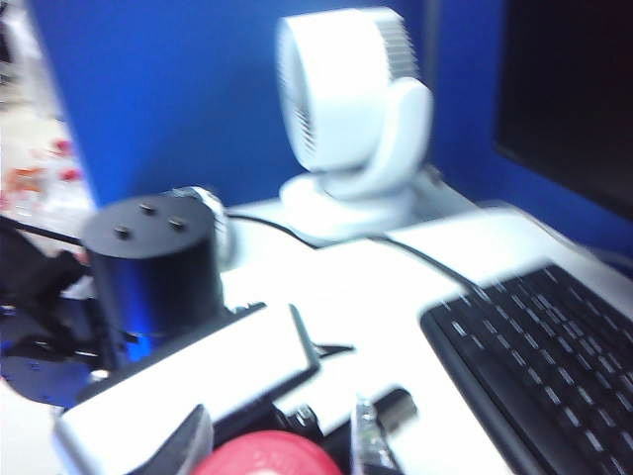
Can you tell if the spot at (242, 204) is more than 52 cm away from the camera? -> Yes
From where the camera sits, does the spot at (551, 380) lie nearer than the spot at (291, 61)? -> Yes
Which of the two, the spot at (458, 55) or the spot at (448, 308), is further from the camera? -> My answer is the spot at (458, 55).
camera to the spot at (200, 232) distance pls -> Roughly 20.8 cm.
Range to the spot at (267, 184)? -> Looks like 81.3 cm.
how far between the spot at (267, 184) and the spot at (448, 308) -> Straight line: 47.4 cm.
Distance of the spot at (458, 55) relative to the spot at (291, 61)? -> I'd say 28.6 cm.
